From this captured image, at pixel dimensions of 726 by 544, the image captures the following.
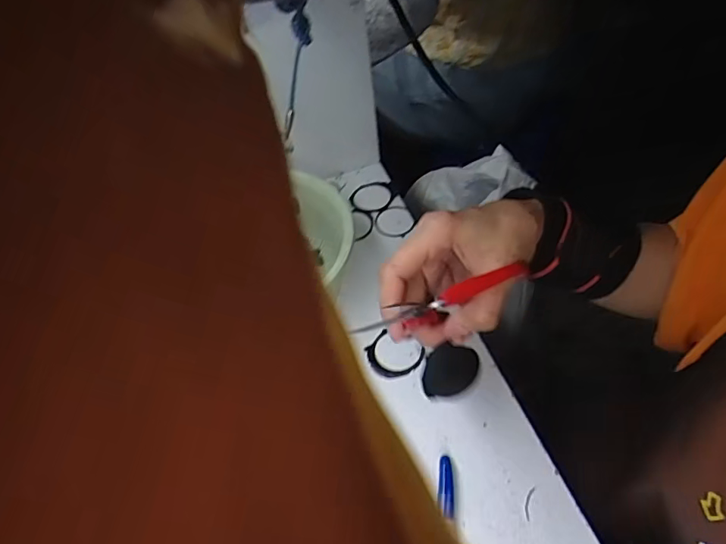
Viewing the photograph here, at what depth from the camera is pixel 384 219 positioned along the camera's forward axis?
1.743 feet

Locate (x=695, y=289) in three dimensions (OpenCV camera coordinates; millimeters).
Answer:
(249, 13, 376)

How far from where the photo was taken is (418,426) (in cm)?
39.2

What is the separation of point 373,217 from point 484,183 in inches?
10.71

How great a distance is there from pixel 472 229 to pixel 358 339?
0.599ft

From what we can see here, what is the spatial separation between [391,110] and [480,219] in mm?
764

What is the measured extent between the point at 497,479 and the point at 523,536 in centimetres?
3.8

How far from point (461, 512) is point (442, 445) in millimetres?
48

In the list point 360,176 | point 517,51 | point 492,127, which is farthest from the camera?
point 492,127

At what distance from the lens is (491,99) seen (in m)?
0.97

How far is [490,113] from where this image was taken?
1.01 m

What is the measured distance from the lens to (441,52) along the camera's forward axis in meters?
0.94

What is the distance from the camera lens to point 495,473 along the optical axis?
36.2 centimetres

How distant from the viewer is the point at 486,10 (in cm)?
89.4

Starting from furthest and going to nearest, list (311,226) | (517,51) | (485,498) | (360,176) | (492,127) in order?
(492,127)
(517,51)
(360,176)
(311,226)
(485,498)

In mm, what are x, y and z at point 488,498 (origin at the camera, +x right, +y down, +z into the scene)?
(88, 159, 352)

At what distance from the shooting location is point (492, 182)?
0.73 metres

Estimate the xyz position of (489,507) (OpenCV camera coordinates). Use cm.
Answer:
(8.8, 16.3, 34.8)

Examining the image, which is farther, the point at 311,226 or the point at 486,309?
the point at 311,226

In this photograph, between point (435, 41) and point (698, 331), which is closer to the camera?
point (698, 331)

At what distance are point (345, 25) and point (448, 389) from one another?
1.161 feet

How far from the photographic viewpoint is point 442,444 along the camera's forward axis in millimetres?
380
